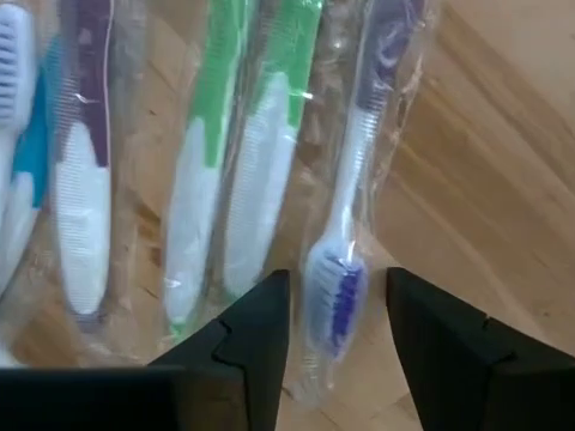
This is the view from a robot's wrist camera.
From the camera's view, to catch the green toothbrush at pixel (267,149) before it topples sideways into the purple-bristled toothbrush at pixel (83,138), put the support on its right or left side?
A) right B) left
B)
In a photo editor, should I drag the purple-bristled toothbrush at pixel (83,138) left or right to bring it horizontally closer to the green toothbrush at pixel (267,149)?
A) right B) left
A)
